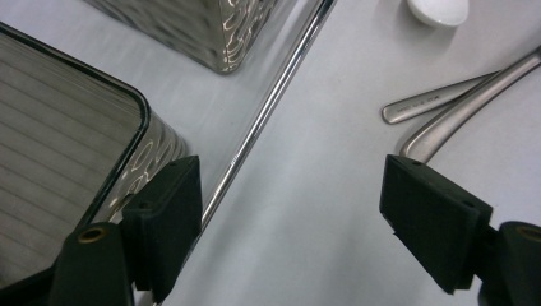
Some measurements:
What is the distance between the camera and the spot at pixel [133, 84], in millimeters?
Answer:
It's roughly 168 mm from the lens.
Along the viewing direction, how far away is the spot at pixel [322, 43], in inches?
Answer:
Its depth is about 7.1 in.
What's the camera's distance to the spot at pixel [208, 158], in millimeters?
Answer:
That's 166 mm.
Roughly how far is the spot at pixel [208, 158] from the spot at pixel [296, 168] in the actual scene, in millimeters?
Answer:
I'd say 53 mm.
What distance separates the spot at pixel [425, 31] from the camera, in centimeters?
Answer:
Somewhere near 18.7 cm.
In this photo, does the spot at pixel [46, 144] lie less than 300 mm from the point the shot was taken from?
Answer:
yes
